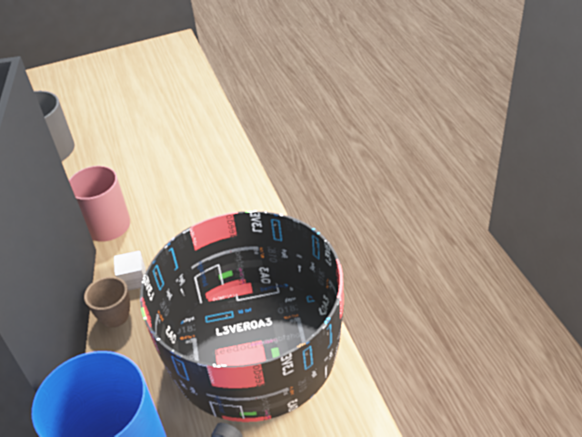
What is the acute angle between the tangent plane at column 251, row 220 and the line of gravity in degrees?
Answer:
0
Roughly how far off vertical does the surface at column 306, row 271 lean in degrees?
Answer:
6
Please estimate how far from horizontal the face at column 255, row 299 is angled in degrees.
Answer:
0
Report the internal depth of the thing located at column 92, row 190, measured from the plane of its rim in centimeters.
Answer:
7.8
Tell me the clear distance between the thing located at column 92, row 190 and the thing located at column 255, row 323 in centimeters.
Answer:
16.5
